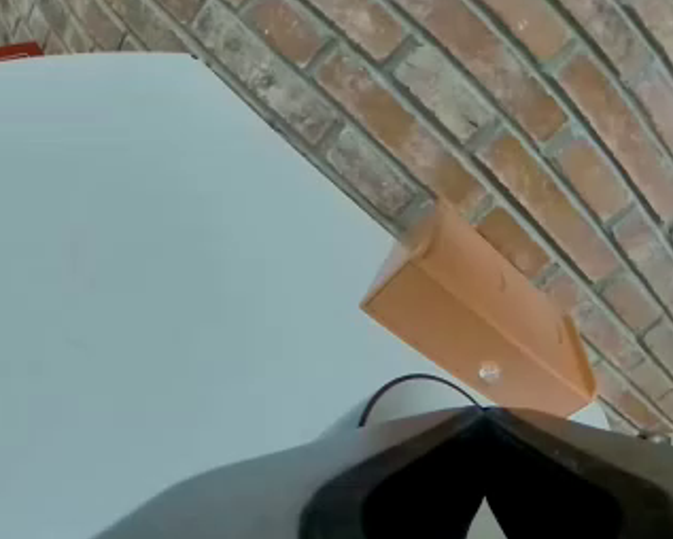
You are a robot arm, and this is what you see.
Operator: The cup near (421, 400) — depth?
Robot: 23.4 centimeters
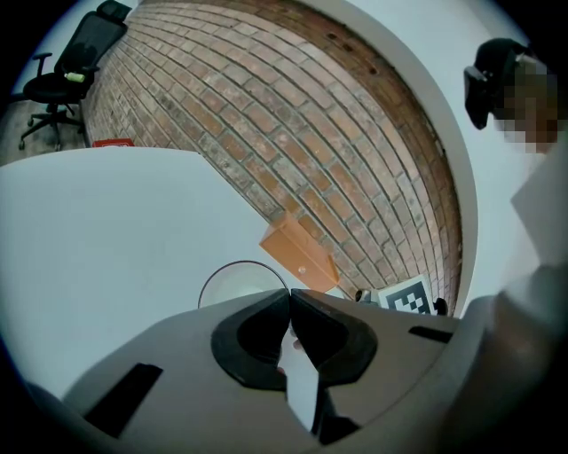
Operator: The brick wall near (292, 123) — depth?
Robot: 32.9 centimeters
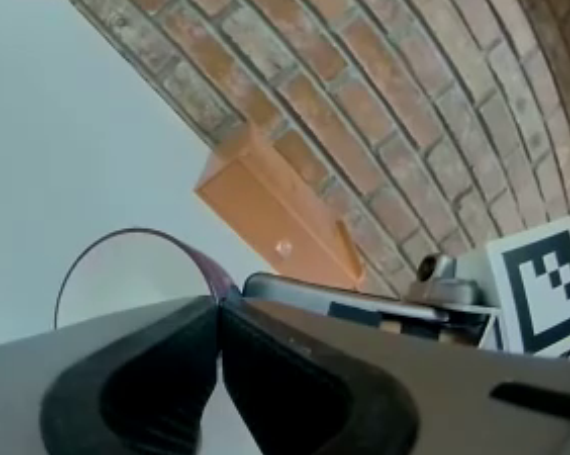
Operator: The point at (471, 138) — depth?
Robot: 47.0 centimeters
